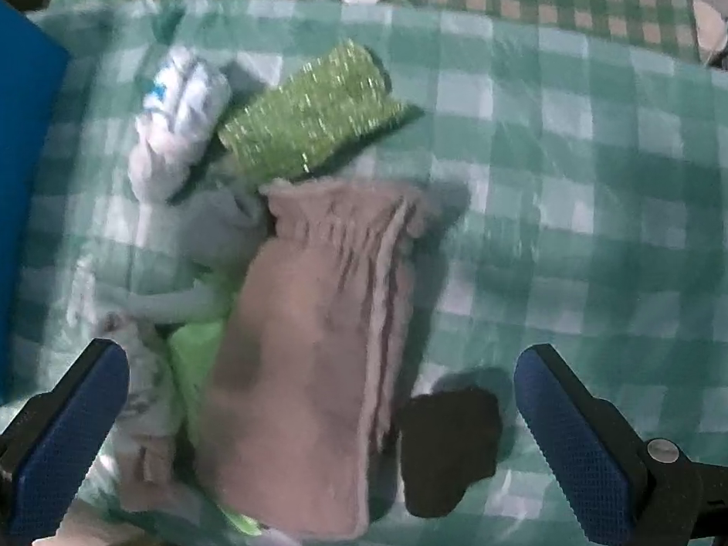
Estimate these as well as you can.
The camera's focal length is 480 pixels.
If the hand sits mid-frame, which side of it, left or right, has more room to spare because of the bright lime-green cloth at <194, 344>?
=> Right.
Which side edge, left or right, could the green-and-white checked cloth at <609, 147> reach only after the longer sideways trip?
=> Left.
